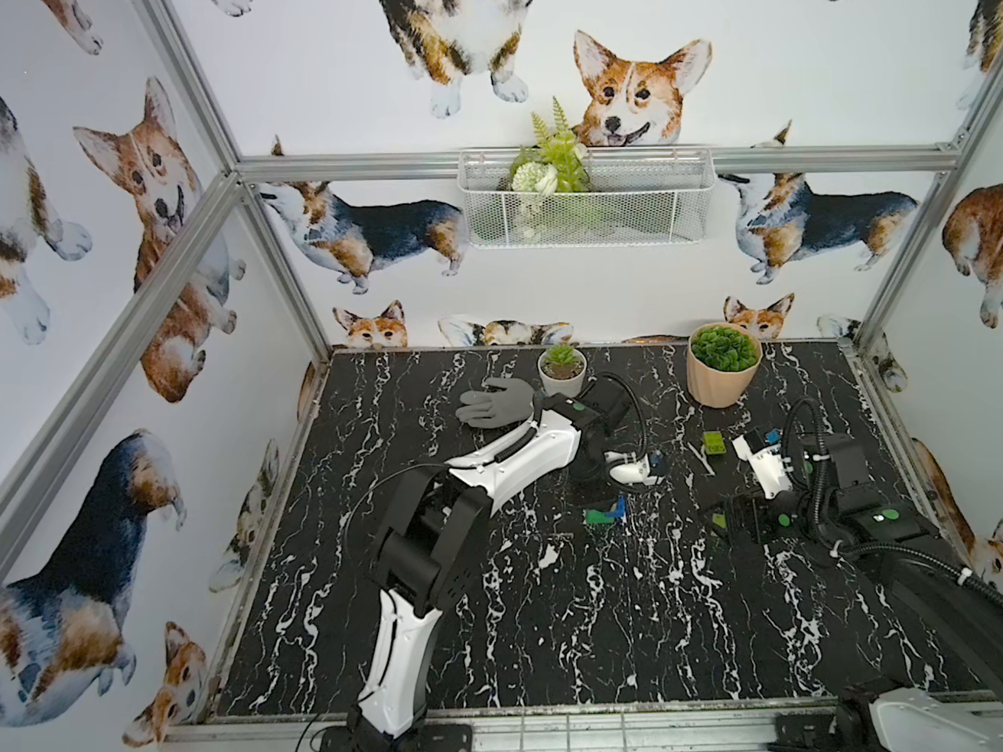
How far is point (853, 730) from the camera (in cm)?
66.9
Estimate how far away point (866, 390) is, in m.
1.193
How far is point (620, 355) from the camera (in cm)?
124.2
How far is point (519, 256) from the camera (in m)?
1.124
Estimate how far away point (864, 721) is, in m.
0.665
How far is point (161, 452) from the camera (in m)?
0.768
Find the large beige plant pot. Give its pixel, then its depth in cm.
(724, 358), 106.7 cm
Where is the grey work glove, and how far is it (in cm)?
(506, 400), 112.3 cm
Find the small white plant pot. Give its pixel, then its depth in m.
(561, 369), 1.095 m
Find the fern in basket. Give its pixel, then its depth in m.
(551, 178), 0.834 m
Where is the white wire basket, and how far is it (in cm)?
(636, 193), 86.0 cm
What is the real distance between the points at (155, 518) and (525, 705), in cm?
55.7
